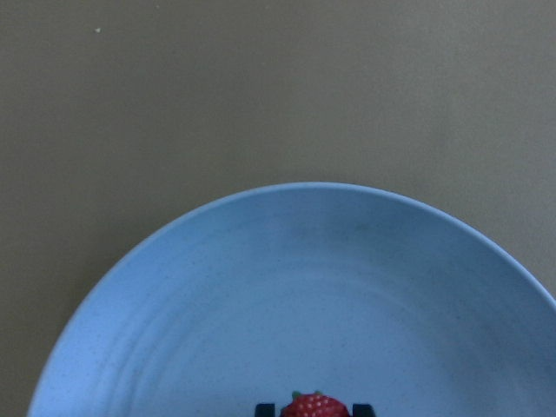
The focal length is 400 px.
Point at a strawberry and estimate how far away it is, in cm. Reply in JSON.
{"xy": [315, 404], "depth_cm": 15.3}
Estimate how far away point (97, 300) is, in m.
0.160
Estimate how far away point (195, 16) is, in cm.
21.9
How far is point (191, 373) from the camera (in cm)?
17.8
